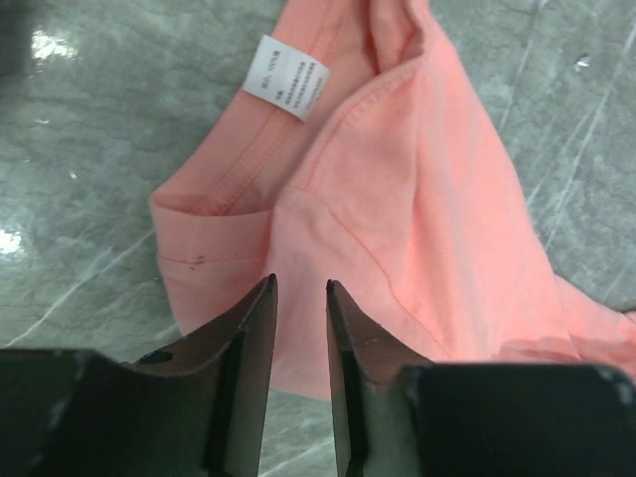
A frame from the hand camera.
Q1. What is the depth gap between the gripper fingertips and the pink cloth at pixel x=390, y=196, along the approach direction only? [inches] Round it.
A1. about 2 in

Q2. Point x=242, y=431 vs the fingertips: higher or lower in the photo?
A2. lower

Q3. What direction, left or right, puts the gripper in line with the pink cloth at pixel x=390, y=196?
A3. right

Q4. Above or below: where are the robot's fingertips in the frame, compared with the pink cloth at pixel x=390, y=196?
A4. below

